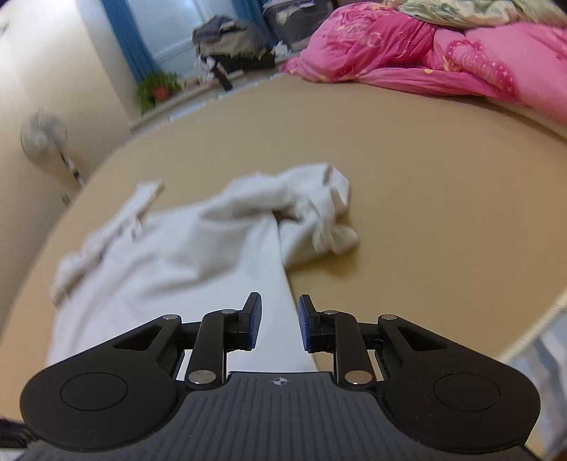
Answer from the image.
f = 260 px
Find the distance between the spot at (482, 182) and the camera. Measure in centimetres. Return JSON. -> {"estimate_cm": 34.1}
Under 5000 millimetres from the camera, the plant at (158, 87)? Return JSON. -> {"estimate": true}
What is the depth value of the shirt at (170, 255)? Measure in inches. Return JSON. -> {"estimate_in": 15.5}
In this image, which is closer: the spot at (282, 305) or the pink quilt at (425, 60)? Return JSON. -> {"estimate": "spot at (282, 305)"}
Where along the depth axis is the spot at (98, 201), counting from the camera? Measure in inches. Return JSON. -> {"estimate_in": 33.7}
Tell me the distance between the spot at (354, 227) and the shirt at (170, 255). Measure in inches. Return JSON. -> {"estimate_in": 11.1}
